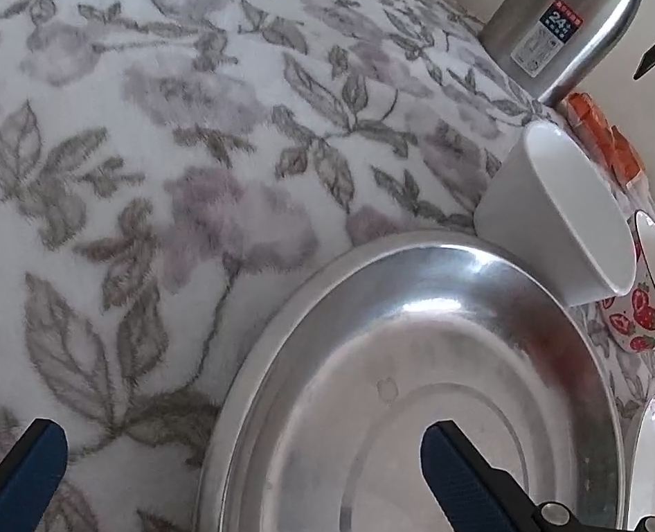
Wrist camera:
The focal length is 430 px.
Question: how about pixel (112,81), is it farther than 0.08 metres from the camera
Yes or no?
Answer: Yes.

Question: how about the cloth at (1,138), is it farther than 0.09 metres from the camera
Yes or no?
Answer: Yes.

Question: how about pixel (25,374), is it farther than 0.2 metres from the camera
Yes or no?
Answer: No.

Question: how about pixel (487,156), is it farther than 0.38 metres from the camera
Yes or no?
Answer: No.

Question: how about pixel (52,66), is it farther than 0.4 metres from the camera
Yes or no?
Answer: No.

